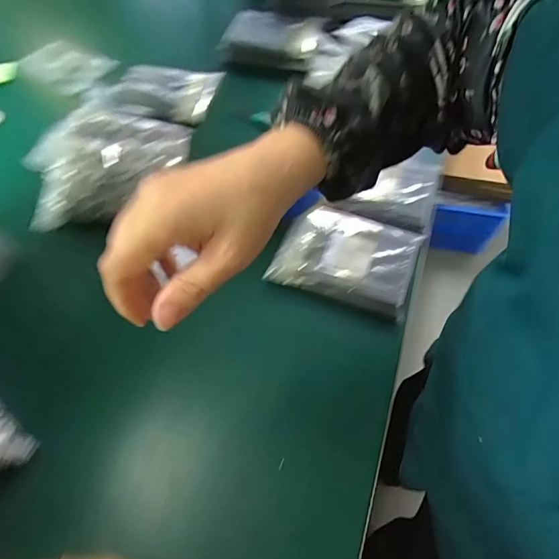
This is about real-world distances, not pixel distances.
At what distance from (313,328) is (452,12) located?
1.205 ft

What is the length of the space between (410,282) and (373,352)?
0.108 metres

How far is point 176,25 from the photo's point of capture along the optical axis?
4.449 feet

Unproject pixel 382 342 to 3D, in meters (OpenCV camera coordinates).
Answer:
(0.133, 0.081, 0.514)

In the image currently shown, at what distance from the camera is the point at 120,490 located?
25.48 inches

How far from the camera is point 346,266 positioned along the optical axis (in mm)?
551

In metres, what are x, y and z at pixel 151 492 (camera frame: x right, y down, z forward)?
(-0.210, 0.351, 0.655)

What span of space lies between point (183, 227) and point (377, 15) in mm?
931

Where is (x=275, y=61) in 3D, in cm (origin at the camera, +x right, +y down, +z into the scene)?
(-0.8, -48.5, 88.5)

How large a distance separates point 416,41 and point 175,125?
57.4 cm

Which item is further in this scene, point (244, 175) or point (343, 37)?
point (343, 37)

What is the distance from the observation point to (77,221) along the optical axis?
0.634m

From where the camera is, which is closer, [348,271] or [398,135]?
[398,135]

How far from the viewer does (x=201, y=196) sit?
19.3cm

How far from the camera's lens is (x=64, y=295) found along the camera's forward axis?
2.244ft

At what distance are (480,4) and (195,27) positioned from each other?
128.2 centimetres

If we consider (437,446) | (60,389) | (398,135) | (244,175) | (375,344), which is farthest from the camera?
(60,389)

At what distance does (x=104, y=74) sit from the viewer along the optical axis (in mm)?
864

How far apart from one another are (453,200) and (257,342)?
118.7cm

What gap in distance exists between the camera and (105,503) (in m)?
0.630

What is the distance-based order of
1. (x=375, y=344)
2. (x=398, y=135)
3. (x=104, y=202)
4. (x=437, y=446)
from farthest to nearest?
(x=104, y=202) → (x=375, y=344) → (x=437, y=446) → (x=398, y=135)

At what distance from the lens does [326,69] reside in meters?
0.870

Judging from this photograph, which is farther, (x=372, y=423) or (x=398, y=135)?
(x=372, y=423)
